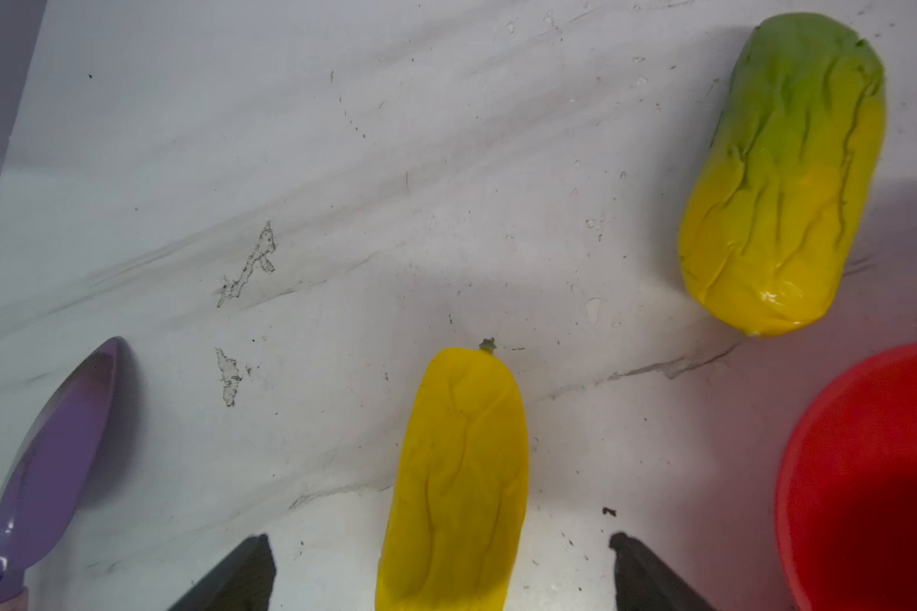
If this photo were rotated 90 degrees clockwise, would the red fruit bowl @ (x=894, y=469) end up nearer the top or bottom?
bottom

Looking at a transparency of this image from the side where it reads correctly, is the red fruit bowl @ (x=894, y=469) to the right or left?
right

